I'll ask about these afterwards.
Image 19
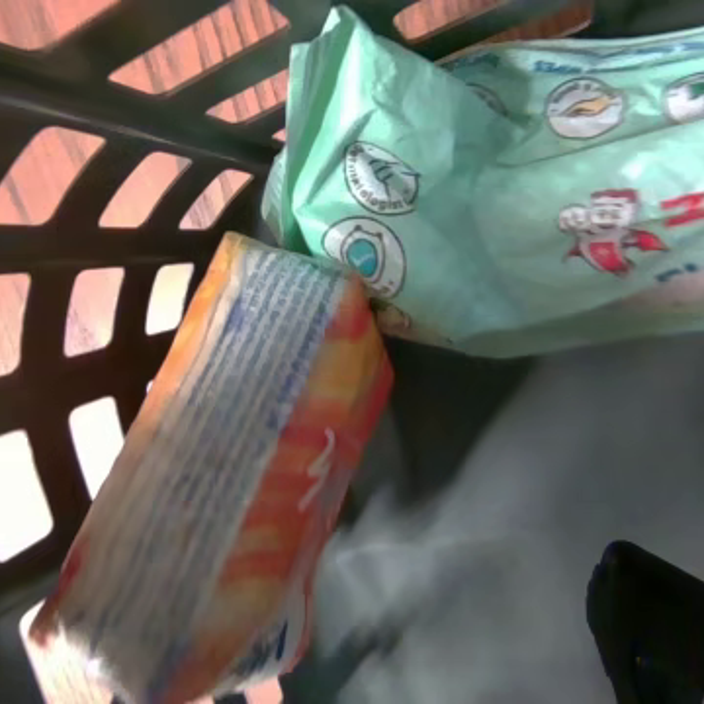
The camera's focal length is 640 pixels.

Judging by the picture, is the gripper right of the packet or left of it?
Right
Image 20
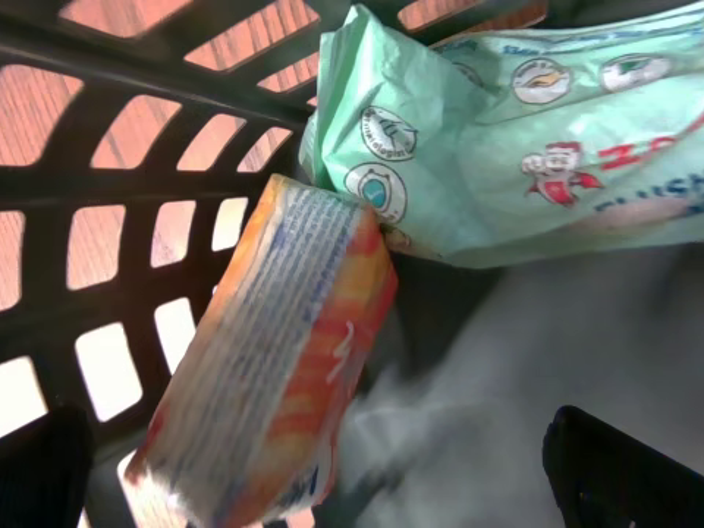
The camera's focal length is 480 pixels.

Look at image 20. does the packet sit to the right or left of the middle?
Left
